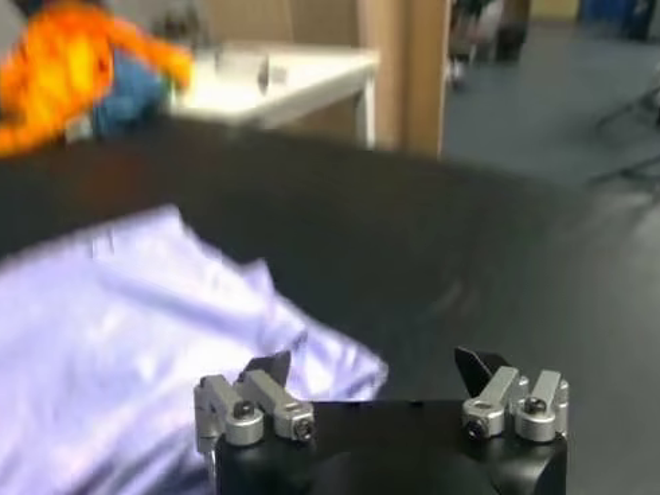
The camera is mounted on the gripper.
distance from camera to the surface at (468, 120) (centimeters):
256.4
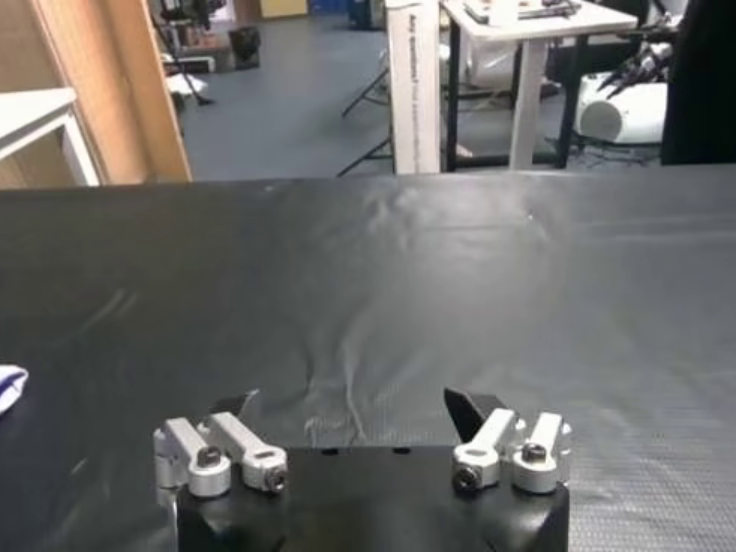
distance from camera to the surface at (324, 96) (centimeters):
369.8
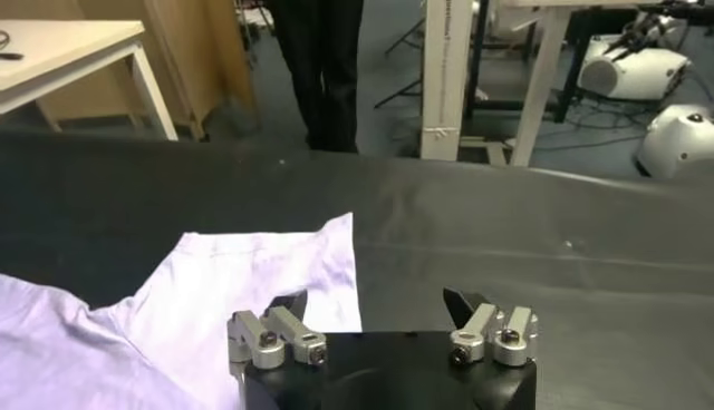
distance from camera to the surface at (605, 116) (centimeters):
201.6
